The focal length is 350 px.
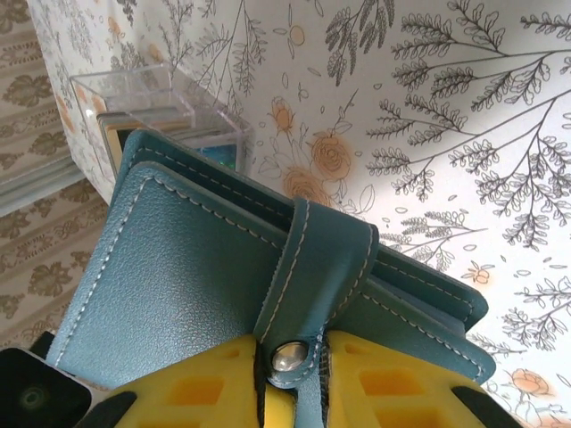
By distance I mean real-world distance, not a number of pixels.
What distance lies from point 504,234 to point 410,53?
0.087m

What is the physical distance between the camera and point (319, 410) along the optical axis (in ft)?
0.308

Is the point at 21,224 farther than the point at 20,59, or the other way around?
the point at 21,224

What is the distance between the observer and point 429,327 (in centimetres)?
8.4

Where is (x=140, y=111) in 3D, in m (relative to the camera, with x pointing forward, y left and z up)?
(0.233, 0.099, 0.069)

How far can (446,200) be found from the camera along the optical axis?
16.1 centimetres

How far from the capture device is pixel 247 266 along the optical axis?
82 mm

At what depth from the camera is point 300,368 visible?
3.34 inches

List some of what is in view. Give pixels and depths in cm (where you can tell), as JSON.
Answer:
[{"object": "clear plastic box stand", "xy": [152, 98]}, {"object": "card holder", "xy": [186, 294], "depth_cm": 8.5}, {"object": "floral-print table", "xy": [446, 134], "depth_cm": 14.4}]

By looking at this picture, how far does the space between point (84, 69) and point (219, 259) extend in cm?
40.8

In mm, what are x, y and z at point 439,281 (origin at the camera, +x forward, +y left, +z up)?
(96, -42, -19)

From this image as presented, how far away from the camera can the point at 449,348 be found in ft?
0.282

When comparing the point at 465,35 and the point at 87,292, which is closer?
the point at 87,292

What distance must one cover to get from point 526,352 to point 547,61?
5.56 inches

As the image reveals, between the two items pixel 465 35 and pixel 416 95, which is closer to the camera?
pixel 465 35

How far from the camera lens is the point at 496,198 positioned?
0.473ft

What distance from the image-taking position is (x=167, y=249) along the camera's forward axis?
3.19 inches

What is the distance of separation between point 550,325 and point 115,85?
295 millimetres
